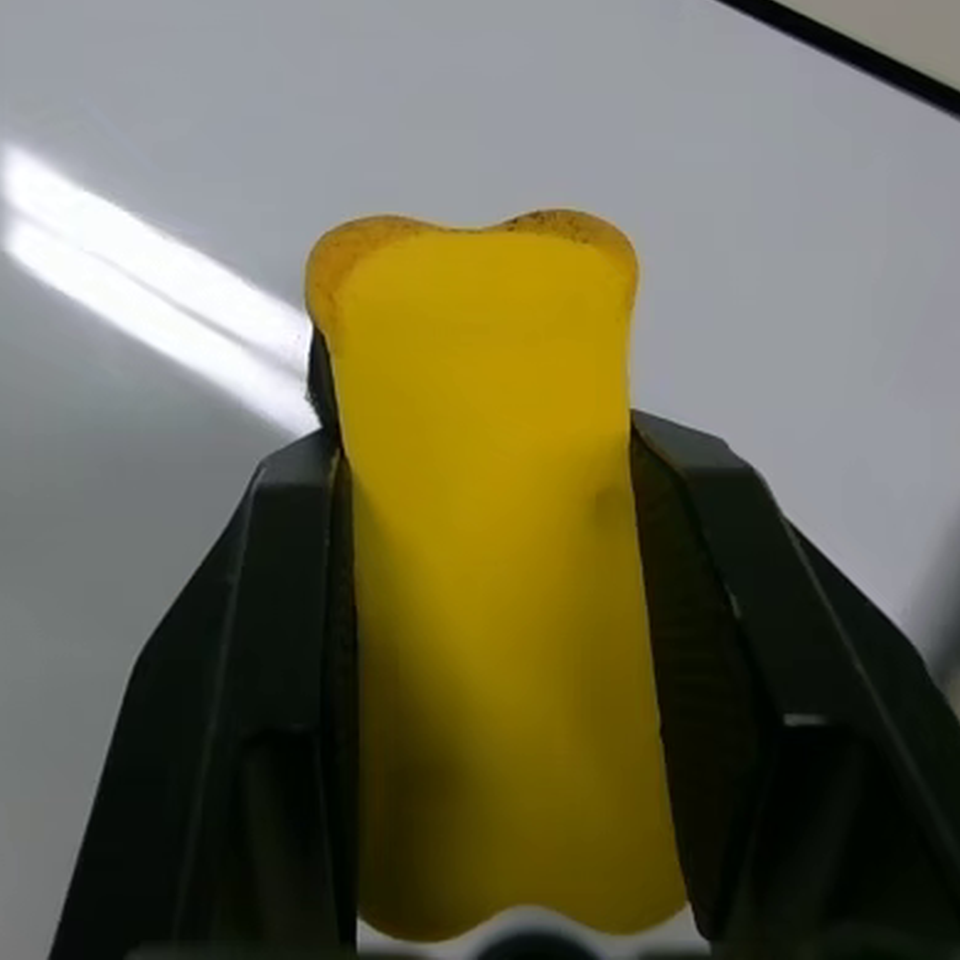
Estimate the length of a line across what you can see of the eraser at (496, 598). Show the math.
Actual span ~ 6.2 cm
Edges: (468, 229), (520, 904)
Apparent span = sqrt((520 - 468)**2 + (904 - 229)**2) = 677 px
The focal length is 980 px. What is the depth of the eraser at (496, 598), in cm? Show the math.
Distance from the camera = focal length * actual span / apparent span = 980 * 6.2 / 677 = 9.0 cm
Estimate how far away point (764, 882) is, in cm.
6.7
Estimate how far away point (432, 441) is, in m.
0.090
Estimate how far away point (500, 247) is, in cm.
9.8
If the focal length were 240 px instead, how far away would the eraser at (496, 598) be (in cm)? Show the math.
Distance from the camera = focal length * actual span / apparent span = 240 * 6.2 / 677 = 2.2 cm
